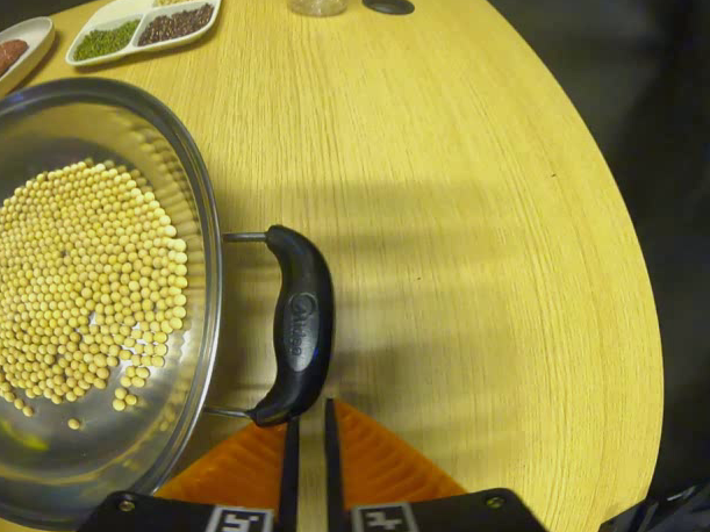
Tell me how far into the scene the spot at (511, 271) sits, measured from the camera. Give it in inches. A rough figure will do.
=> 9 inches
Estimate how far the spot at (249, 481) lies from the spot at (101, 300) in the physical scene. Give it in inches. A rough figure will do.
=> 6 inches
the depth at the spot at (70, 35)? Give it in inches. A rough figure will do.
=> 11 inches
Please report the distance between the lens and the spot at (91, 54). Give it in inches. A rough figure will do.
=> 9 inches
How far does the camera sit from the spot at (249, 481)? Give it in inches. A rough figure will do.
=> 3 inches
